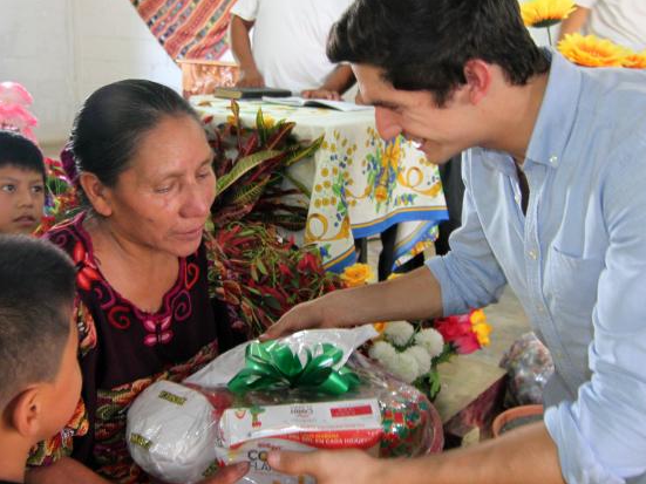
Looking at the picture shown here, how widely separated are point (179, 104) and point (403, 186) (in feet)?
5.93

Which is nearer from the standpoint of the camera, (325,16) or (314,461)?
(314,461)

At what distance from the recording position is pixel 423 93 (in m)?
1.01

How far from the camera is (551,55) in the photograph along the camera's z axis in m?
1.07

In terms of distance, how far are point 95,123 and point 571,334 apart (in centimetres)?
86

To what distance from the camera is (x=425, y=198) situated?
3.09 m

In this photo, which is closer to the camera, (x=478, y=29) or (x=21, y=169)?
(x=478, y=29)

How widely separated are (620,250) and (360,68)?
43cm

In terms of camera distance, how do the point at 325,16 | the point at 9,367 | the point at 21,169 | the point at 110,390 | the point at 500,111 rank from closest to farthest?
the point at 9,367 < the point at 500,111 < the point at 110,390 < the point at 21,169 < the point at 325,16

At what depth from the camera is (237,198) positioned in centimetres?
230

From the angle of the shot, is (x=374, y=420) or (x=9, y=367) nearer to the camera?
(x=9, y=367)

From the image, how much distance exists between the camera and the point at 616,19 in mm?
3448

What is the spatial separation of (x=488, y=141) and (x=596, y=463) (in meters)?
0.47

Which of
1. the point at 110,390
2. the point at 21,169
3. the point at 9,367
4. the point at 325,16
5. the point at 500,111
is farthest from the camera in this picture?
the point at 325,16

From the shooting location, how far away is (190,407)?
3.67 feet

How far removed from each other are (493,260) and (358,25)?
25.0 inches

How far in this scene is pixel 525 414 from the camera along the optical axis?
6.44ft

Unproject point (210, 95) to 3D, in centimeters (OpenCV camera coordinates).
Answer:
(-51, -67, 321)

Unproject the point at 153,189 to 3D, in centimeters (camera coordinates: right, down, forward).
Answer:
(-30, -9, 123)

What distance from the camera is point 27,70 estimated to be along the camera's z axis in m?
8.29

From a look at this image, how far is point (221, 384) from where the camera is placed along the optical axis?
4.02 feet

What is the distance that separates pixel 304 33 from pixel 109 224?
250 cm

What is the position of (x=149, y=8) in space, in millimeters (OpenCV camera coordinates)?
(-1956, -2629, 7869)
